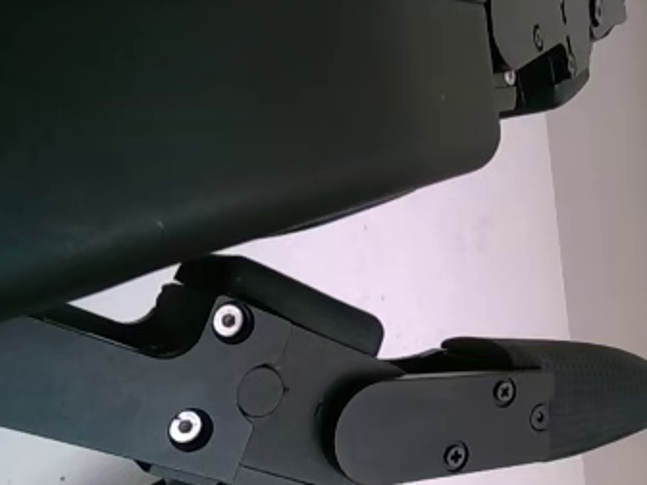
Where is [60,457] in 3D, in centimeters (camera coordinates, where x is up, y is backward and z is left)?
(-5.1, -18.5, 6.2)

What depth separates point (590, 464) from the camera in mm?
548

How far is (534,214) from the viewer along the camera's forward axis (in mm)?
464

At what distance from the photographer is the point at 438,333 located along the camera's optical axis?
0.350 meters

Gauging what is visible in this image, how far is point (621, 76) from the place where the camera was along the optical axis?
1.568ft

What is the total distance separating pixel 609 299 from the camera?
514 mm

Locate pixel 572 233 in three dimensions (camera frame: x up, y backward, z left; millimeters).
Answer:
(7, -513, -174)

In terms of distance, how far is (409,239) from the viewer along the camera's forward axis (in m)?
0.328

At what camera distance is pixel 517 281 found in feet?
1.439

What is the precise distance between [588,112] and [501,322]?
0.554 feet

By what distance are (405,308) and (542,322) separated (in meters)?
0.185

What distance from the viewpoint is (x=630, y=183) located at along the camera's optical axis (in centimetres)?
49.1

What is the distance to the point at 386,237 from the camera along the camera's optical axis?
31.2 centimetres

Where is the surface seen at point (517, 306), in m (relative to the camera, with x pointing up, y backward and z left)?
(-0.038, -0.438, -0.115)

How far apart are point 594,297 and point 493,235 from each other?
0.153 meters
